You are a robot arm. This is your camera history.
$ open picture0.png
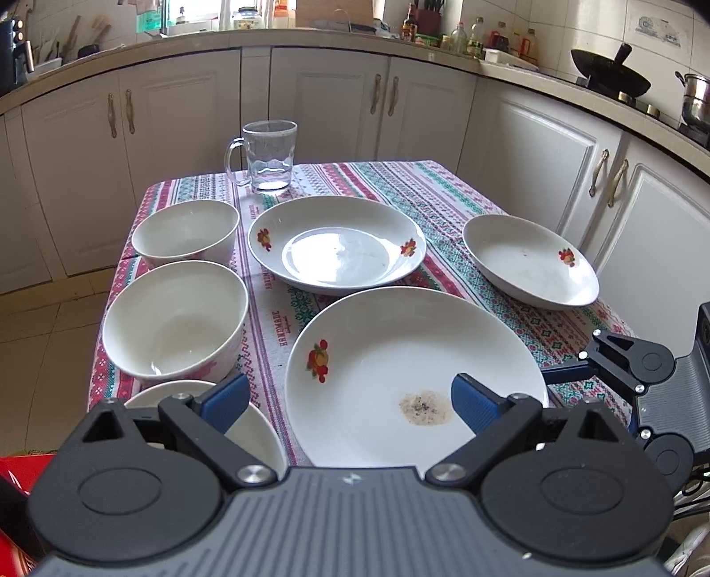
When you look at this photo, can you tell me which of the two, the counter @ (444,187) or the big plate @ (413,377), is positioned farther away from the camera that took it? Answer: the counter
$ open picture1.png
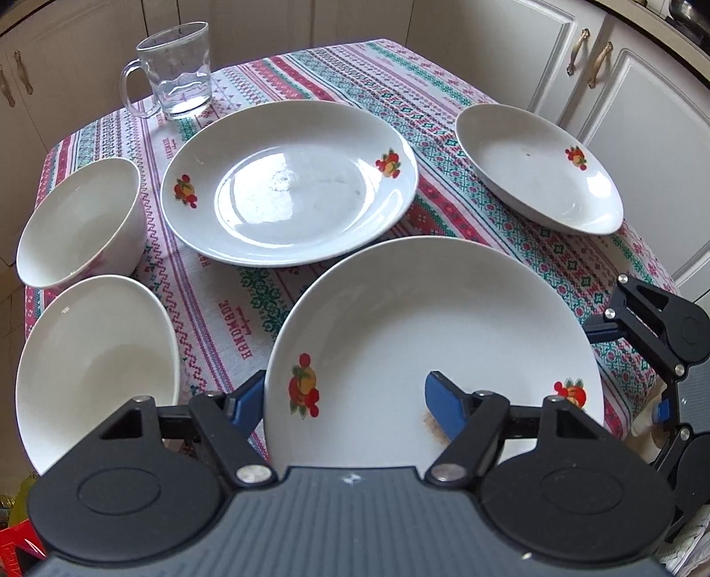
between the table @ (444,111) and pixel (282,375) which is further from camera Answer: the table @ (444,111)
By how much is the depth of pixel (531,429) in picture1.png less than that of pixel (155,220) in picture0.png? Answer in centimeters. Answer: 20.7 centimeters
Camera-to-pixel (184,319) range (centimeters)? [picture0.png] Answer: ~24.4 centimeters
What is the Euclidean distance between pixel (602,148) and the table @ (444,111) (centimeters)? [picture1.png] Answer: ~59.8 centimeters
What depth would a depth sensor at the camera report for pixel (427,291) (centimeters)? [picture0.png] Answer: ~27.0 centimeters
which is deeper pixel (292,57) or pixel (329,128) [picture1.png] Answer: pixel (292,57)
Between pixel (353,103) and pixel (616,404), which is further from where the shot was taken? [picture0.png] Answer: pixel (353,103)
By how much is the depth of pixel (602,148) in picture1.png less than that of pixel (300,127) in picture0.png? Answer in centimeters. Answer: 36.6 centimeters
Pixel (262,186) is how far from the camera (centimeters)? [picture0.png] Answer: ~45.0 centimeters
